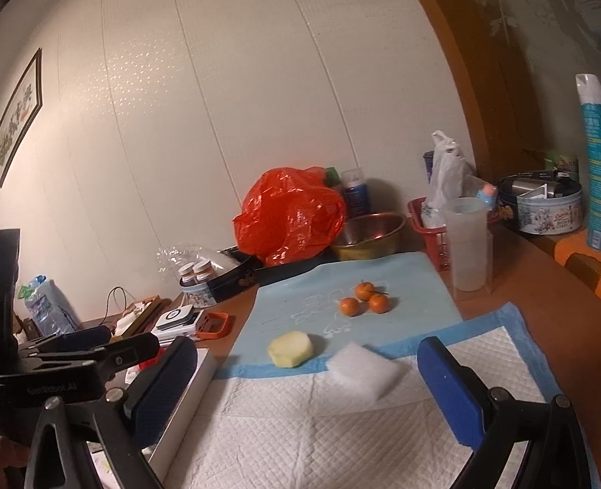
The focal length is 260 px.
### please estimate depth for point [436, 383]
It's about 8.4 centimeters away.

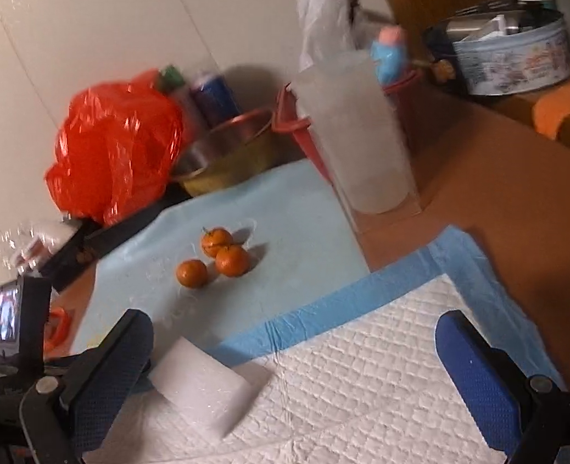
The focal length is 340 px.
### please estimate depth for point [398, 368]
It's about 19.6 centimeters away.

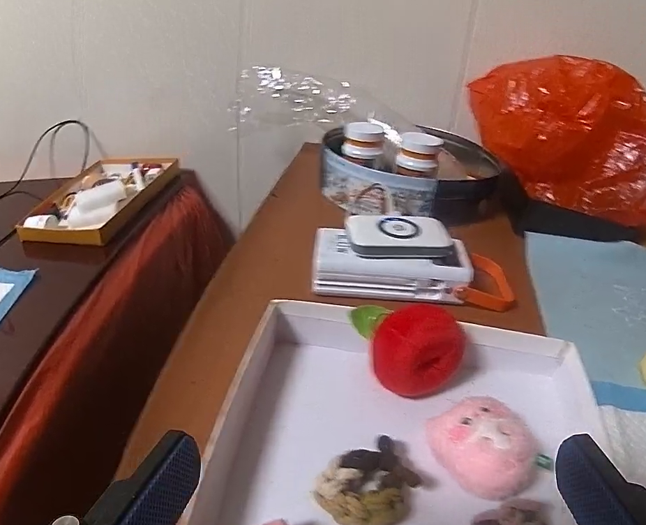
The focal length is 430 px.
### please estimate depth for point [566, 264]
It's about 48.1 centimeters away.

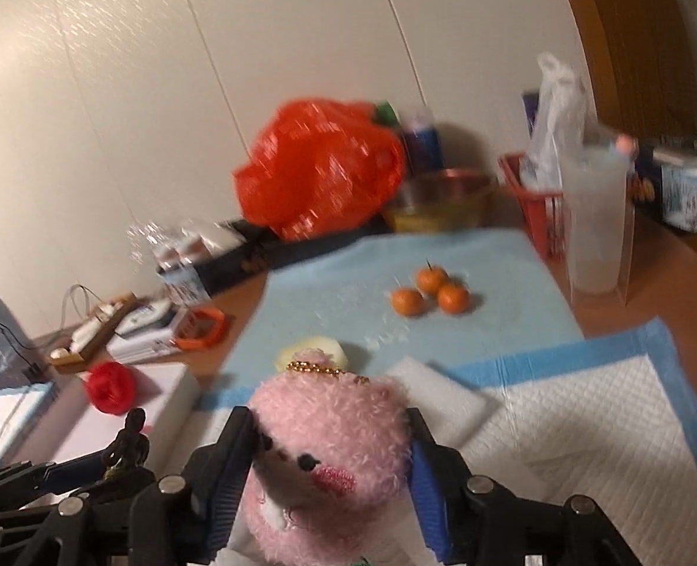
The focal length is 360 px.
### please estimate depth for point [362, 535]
It's about 9.3 centimeters away.

